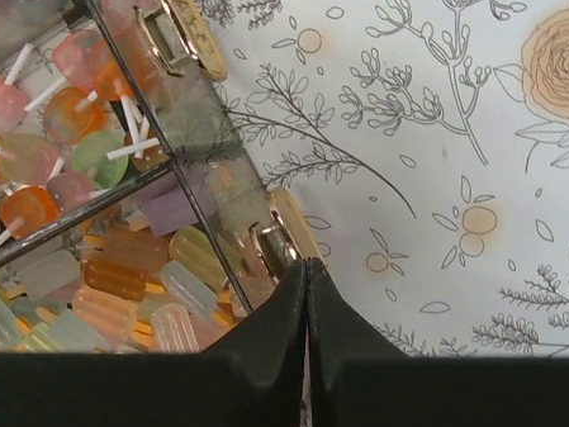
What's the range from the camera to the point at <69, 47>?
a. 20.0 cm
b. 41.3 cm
a
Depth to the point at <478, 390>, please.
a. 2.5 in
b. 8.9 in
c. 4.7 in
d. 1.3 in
d
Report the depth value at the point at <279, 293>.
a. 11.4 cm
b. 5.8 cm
a
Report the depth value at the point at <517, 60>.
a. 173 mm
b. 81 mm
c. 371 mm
a
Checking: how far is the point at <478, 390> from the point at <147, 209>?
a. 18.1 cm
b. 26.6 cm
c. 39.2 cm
a
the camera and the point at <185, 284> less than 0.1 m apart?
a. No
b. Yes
a
